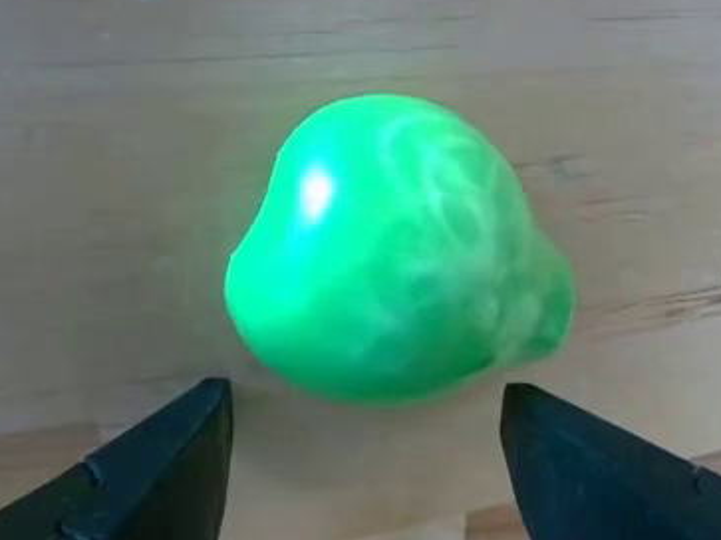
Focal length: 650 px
Does the green fruit measure wider than 10 centimetres across? Answer yes or no.
Answer: no
